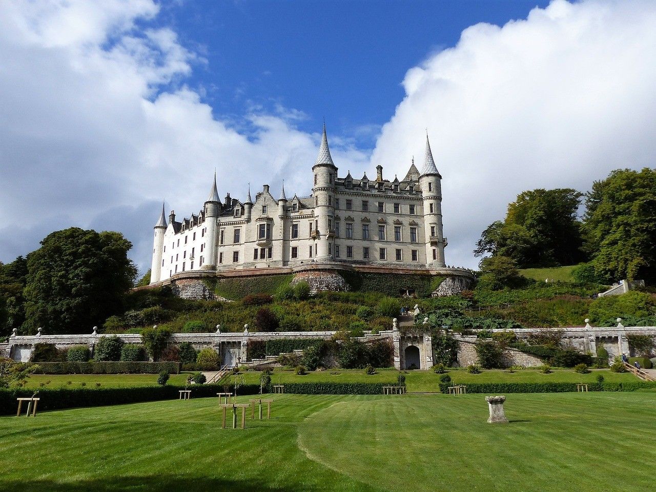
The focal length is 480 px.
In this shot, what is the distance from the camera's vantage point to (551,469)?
10.8m

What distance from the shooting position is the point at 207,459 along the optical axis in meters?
11.4

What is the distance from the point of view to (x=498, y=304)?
5722cm

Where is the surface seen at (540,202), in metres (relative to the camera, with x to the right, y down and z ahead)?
(34.18, -6.97, 77.62)

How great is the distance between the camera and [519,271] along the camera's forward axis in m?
69.6

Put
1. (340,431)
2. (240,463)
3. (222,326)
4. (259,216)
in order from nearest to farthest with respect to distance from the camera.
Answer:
(240,463)
(340,431)
(222,326)
(259,216)

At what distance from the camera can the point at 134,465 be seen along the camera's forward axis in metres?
10.9

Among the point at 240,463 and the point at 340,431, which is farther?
the point at 340,431

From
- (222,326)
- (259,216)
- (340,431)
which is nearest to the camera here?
(340,431)

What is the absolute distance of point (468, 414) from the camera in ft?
63.1

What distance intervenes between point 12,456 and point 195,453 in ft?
13.3

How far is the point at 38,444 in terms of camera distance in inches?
480

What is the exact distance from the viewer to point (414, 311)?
5569 centimetres

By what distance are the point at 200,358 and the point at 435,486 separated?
37684mm

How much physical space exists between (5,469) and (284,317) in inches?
1647

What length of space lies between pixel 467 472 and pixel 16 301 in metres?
63.3

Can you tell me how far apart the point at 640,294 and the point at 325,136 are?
47123 millimetres

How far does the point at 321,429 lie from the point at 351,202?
5949cm

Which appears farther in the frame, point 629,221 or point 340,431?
point 629,221

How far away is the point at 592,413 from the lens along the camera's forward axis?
19.3 m

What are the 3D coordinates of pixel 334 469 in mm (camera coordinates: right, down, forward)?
(147, 5137, 11078)

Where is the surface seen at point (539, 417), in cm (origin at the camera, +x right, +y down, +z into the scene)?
(773, 627, 1759)

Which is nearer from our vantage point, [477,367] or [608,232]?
[477,367]
